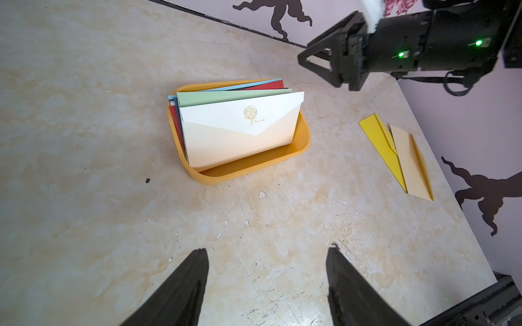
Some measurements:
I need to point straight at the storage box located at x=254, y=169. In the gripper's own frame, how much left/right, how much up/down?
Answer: 1.4 cm to the left / 6.2 cm down
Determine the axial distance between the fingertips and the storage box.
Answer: Approximately 19.0 cm
